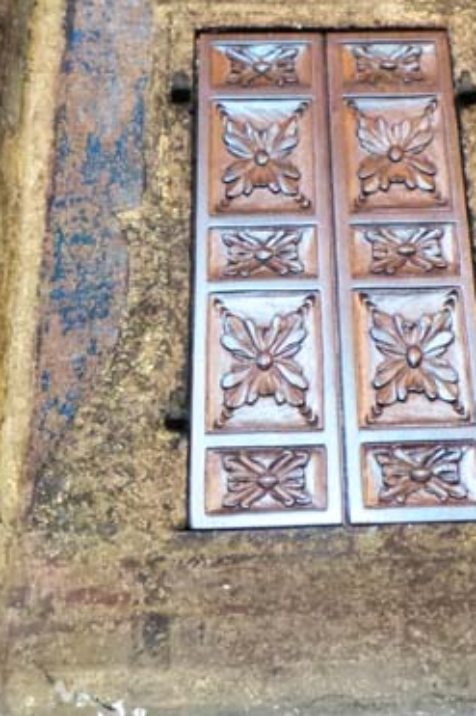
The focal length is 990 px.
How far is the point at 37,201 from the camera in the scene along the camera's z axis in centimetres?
338

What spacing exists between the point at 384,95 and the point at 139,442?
1.48 metres

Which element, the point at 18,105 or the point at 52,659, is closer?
the point at 52,659

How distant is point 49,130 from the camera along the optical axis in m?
3.46

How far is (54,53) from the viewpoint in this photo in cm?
355

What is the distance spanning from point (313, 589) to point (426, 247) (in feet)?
3.79

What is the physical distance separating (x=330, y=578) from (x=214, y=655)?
385 mm

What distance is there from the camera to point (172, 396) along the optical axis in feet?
10.2

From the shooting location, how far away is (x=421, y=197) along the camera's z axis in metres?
3.30

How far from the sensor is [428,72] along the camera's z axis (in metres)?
3.46

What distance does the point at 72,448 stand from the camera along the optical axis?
10.2 ft

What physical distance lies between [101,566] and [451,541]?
40.5 inches

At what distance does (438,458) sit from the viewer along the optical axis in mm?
3016

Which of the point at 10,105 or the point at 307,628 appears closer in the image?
the point at 307,628

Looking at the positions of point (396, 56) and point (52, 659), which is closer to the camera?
point (52, 659)

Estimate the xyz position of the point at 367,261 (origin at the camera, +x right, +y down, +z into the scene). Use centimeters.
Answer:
(43, -32, 324)

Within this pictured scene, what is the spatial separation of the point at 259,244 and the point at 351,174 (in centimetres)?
42

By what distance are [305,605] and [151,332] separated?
3.17 feet

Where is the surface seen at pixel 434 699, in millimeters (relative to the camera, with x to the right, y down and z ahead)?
(541, 928, 2745)

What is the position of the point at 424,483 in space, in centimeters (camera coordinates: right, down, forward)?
(57, 38, 299)

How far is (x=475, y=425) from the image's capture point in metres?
3.03
